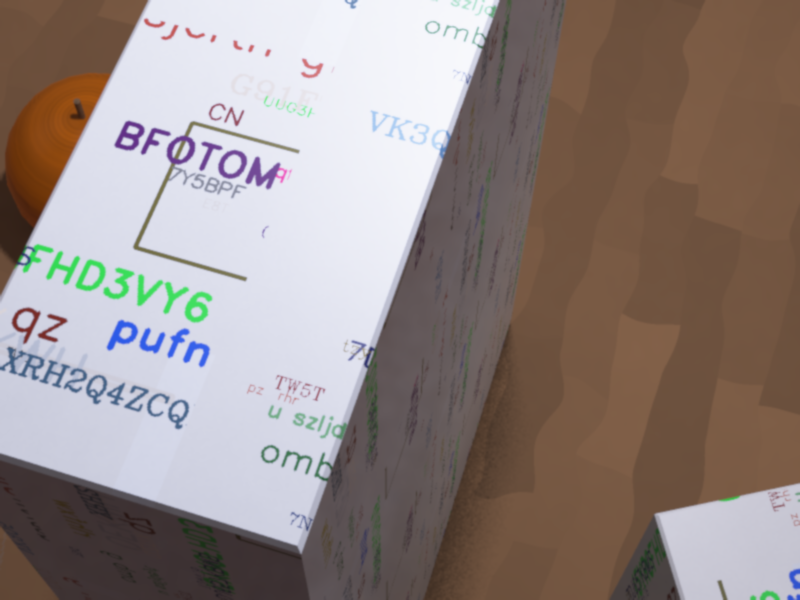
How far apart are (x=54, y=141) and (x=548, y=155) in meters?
0.205

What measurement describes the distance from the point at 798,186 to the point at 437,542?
224 millimetres

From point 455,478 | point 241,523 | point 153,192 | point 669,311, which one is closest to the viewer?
point 241,523

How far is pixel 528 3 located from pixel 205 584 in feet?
0.446

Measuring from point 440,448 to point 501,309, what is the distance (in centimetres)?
10.3

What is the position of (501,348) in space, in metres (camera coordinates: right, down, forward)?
(0.040, 0.019, 0.552)

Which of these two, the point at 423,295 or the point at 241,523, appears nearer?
the point at 241,523

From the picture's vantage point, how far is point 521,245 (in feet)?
1.620

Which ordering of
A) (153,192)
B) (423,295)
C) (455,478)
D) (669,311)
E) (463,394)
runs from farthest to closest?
(669,311) → (455,478) → (463,394) → (423,295) → (153,192)

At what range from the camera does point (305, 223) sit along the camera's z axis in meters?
0.221

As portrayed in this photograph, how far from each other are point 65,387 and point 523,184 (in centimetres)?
23.4

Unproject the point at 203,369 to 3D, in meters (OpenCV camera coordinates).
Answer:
(-0.029, 0.010, 0.209)

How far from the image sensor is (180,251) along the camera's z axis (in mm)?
218

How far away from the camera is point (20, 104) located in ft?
1.991

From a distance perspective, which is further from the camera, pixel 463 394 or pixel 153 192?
pixel 463 394

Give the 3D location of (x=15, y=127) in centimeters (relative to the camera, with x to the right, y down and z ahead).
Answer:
(-14.7, -6.6, 53.7)

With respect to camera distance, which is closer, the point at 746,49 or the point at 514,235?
the point at 514,235

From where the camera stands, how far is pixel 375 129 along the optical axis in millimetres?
229

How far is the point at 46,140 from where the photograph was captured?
0.524 meters

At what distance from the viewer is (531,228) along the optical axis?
1.904 ft

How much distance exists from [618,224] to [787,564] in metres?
0.275

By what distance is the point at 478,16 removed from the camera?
23.9 centimetres

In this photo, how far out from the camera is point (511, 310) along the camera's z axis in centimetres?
54.7
